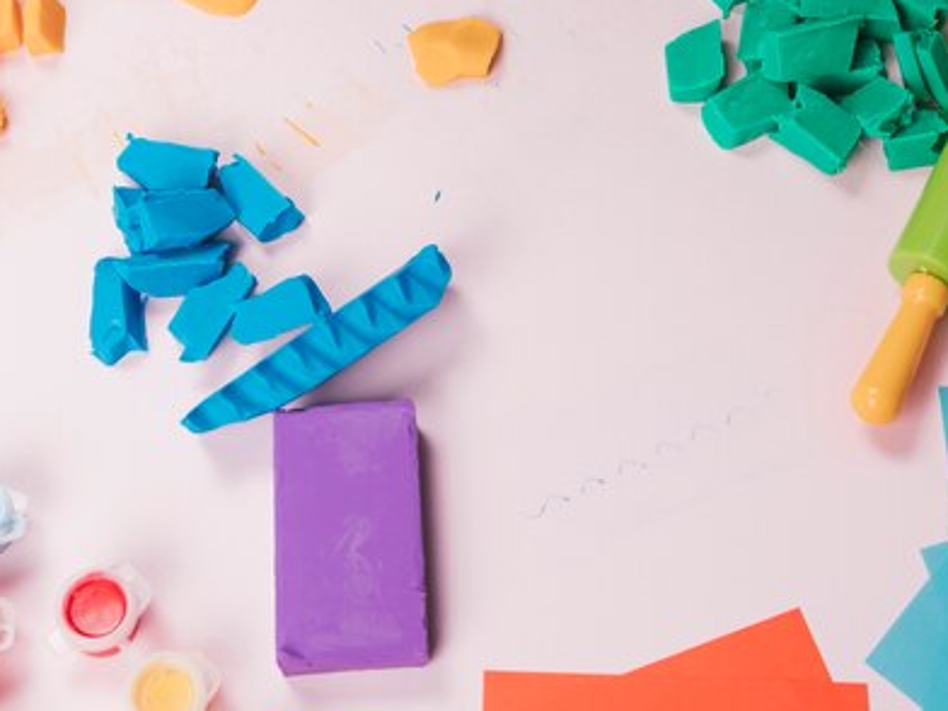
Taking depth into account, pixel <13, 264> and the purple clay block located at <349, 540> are 155 mm apart.
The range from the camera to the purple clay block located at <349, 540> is 840 mm.
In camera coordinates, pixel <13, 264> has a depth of 905 mm.
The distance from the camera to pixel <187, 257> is 892 mm.
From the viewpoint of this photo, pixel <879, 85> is 905 mm away.
